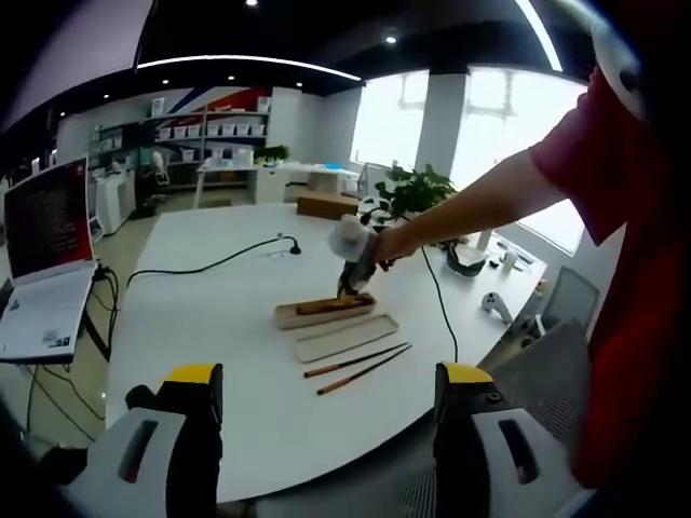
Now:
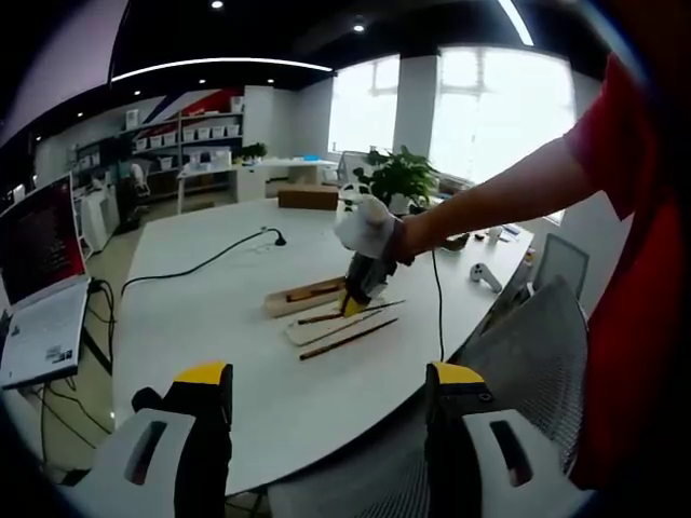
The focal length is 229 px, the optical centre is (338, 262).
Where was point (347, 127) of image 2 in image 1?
[371, 139]
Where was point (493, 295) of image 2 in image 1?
[504, 326]
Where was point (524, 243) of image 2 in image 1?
[537, 273]
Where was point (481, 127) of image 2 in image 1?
[504, 151]
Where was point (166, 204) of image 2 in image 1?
[184, 196]
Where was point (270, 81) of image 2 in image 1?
[298, 84]
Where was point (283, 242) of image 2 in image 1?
[298, 250]
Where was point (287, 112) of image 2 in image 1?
[313, 118]
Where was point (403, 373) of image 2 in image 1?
[407, 401]
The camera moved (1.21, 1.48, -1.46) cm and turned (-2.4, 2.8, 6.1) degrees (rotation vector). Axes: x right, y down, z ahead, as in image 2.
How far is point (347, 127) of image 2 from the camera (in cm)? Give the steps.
Same point in image 1: (371, 139)
Lens distortion: too large to triangulate
Depth ≈ 385.6 cm
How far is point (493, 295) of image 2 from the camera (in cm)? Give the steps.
Same point in image 1: (504, 326)
Lens distortion: too large to triangulate
Depth ≈ 57.7 cm
